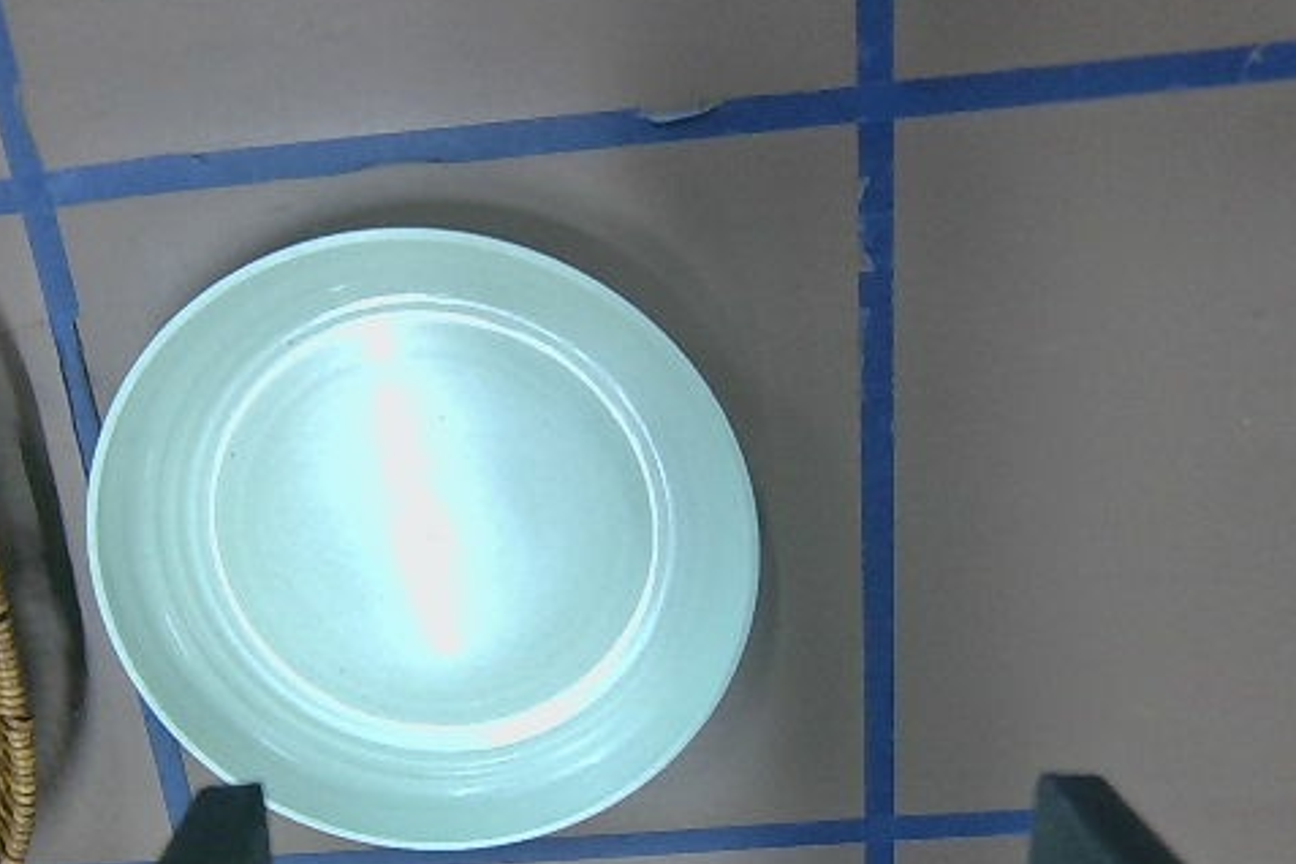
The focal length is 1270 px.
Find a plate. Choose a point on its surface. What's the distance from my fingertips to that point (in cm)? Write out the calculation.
Where the fingertips would meet: at (647, 808), depth ≈ 15.9 cm
Plate: at (422, 528), depth ≈ 38.9 cm
Forward = object depth − fingertip depth = 38.9 − 15.9 = 23.0 cm
Right of the fingertips ≈ -5.2 cm
Down from the fingertips ≈ -3.0 cm
Distance = √(forward² + right² + down²) = √(23.0² + (-5.2)² + (-3.0)²) = 23.8 cm
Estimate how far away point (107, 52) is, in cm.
34.7
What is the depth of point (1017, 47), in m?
0.339
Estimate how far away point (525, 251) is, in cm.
33.9
